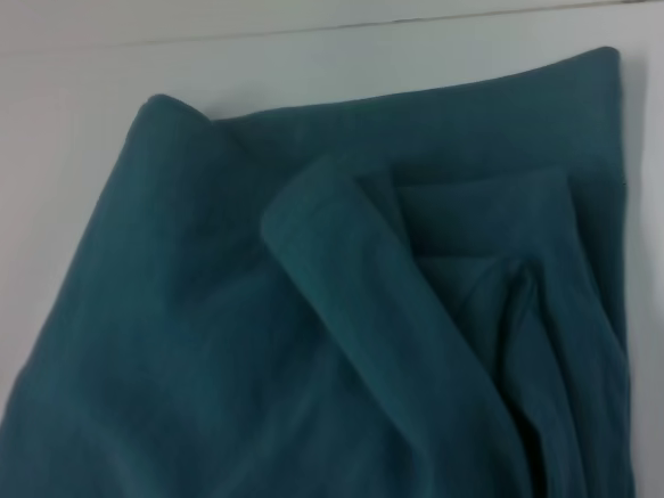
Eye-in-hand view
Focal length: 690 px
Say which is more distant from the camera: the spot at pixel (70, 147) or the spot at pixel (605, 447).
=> The spot at pixel (70, 147).
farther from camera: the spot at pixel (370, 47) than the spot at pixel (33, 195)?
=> No.
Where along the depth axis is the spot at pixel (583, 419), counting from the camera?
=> Approximately 221 mm.
